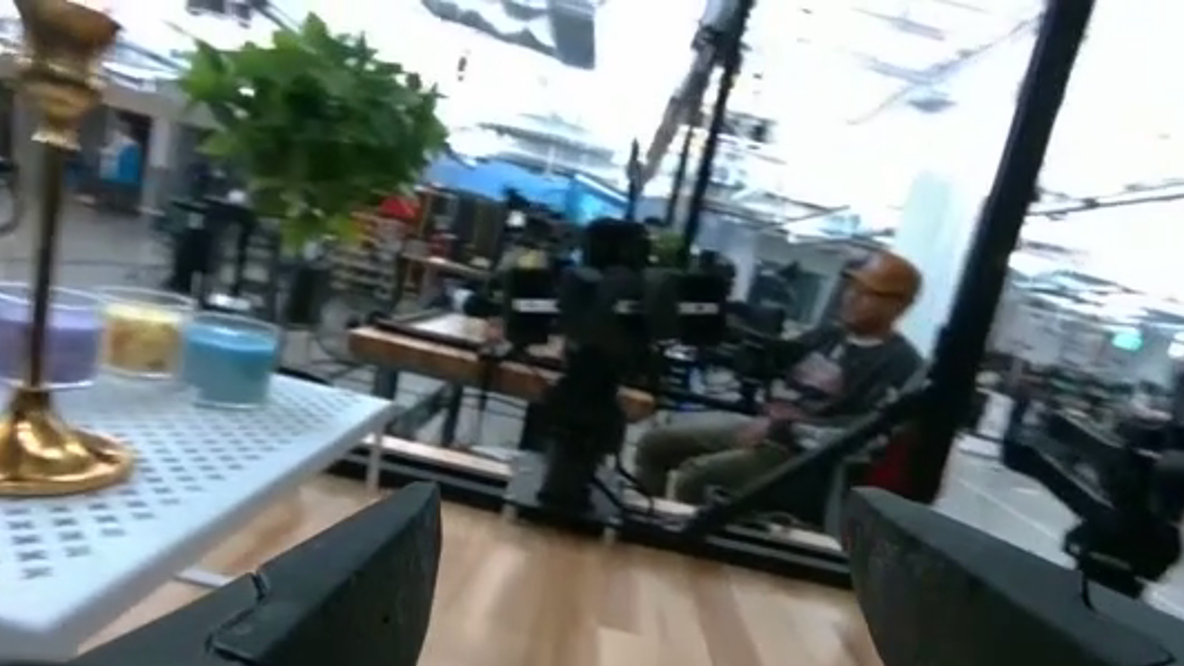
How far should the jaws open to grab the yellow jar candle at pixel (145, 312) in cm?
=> 4.1
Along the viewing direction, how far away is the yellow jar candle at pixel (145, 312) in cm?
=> 41.3
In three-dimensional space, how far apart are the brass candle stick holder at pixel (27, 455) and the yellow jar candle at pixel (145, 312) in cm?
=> 18.1
